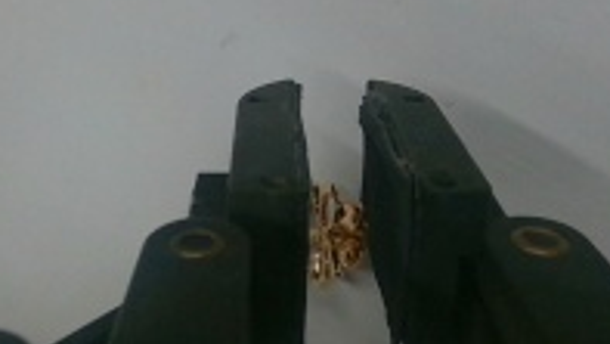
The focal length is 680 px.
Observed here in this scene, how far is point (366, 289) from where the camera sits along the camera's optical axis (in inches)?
4.51

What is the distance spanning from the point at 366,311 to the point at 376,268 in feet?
0.09

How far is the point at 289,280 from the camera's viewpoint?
7.3cm

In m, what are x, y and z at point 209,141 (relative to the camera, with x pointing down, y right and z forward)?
(-0.006, -0.019, 0.130)

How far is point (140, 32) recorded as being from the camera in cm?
14.1

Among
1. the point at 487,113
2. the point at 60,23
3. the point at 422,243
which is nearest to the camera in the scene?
the point at 422,243

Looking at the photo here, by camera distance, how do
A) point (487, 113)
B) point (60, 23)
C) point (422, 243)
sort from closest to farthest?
1. point (422, 243)
2. point (487, 113)
3. point (60, 23)

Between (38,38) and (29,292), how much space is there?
0.06m

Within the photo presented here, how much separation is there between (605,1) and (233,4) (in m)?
0.07

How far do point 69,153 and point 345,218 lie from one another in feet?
0.22

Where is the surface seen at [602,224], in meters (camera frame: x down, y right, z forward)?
(0.008, 0.046, 0.108)

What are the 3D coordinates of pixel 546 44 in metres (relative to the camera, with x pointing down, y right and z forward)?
(-0.022, 0.042, 0.117)

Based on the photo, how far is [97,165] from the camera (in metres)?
0.14

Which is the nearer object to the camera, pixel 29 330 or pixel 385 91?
pixel 385 91

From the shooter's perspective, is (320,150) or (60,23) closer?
(320,150)

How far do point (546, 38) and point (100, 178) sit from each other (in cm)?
8.8

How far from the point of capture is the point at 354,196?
0.10m

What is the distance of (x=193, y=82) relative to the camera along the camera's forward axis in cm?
13.4

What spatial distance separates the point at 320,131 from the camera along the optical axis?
125 mm

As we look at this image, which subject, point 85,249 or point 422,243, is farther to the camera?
point 85,249

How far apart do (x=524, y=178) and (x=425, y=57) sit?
0.091 ft

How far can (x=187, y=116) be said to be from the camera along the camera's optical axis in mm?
133

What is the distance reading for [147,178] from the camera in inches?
5.19
